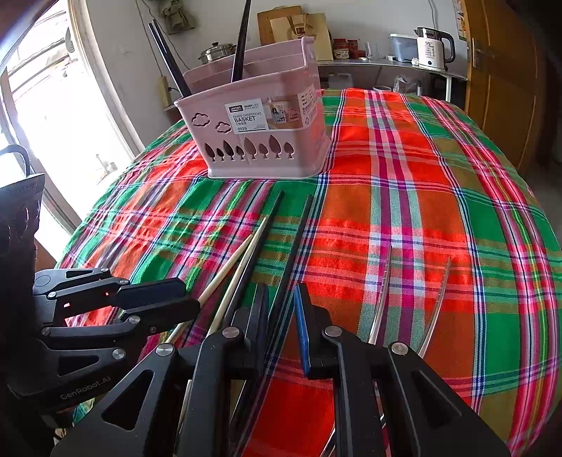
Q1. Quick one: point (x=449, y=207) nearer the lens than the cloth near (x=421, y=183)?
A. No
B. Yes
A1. B. Yes

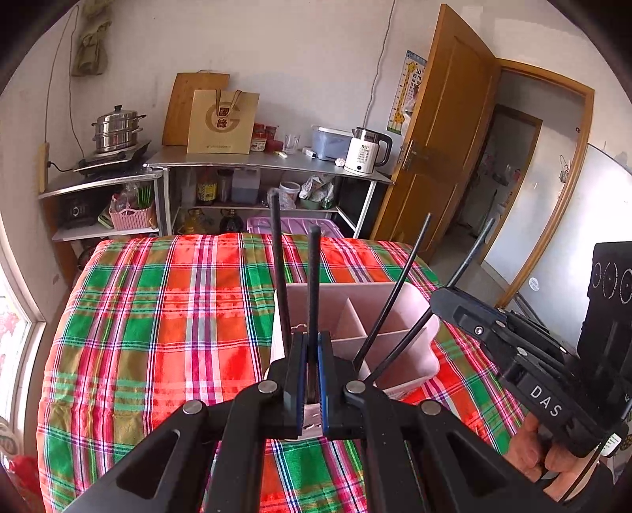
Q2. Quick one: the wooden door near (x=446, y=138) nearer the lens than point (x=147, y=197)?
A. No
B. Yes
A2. A. No

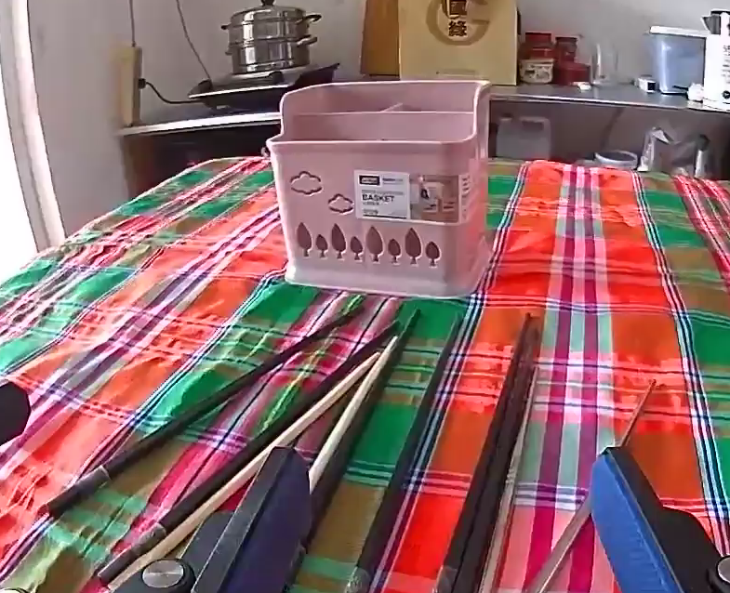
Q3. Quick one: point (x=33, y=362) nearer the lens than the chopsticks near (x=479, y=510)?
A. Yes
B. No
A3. B. No

